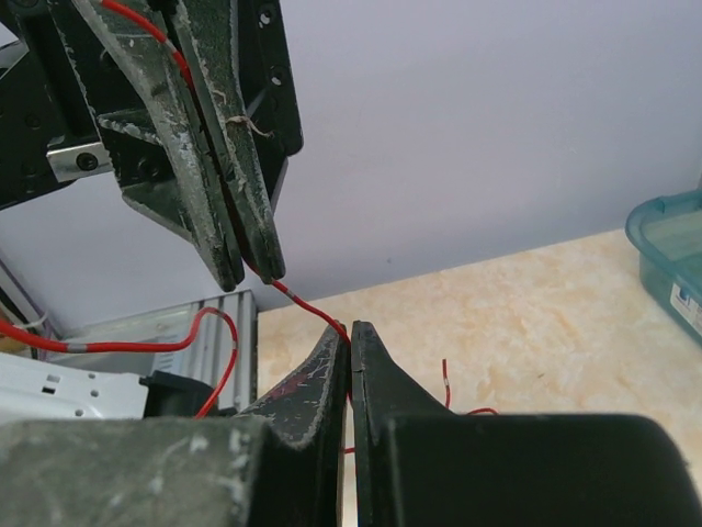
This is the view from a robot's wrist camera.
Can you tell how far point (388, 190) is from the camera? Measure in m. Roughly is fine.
0.65 m.

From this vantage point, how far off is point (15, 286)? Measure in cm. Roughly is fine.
63 cm.

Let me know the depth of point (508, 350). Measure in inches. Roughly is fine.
21 in.

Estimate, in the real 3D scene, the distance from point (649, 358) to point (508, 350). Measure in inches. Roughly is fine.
6 in.

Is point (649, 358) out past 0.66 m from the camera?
Nope.

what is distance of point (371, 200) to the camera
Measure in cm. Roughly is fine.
65 cm.

